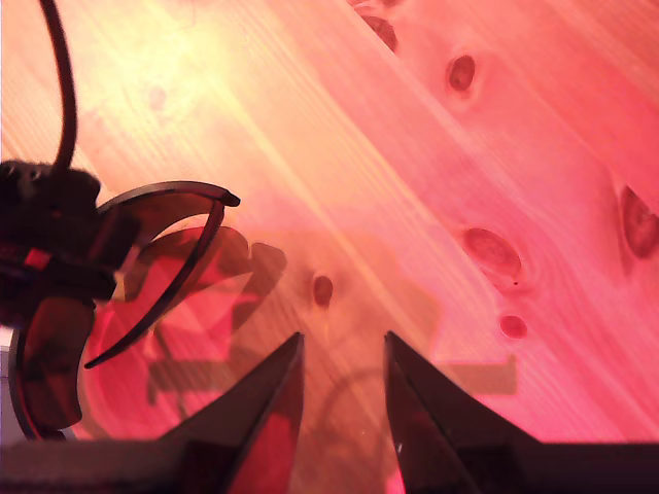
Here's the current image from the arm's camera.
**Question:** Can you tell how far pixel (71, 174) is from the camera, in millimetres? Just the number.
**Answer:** 162

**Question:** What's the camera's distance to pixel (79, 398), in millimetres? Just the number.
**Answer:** 252

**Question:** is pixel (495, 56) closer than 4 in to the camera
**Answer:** no

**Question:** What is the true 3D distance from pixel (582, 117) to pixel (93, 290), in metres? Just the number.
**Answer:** 0.27

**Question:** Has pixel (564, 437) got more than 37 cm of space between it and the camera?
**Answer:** no

